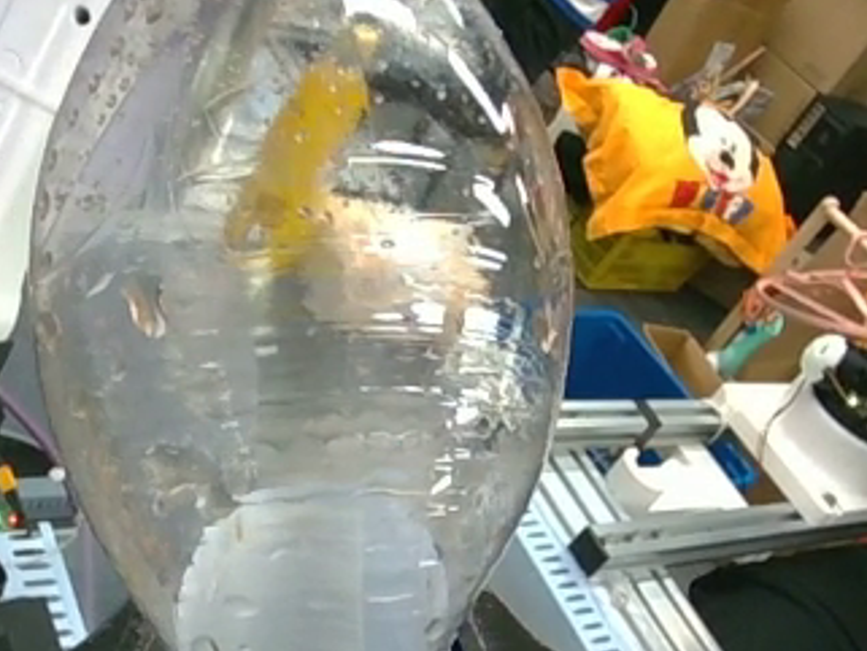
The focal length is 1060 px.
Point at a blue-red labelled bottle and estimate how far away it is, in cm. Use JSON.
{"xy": [295, 333], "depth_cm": 8.5}
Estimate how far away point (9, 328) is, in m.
0.48
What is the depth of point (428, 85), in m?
0.09
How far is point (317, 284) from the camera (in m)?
0.09
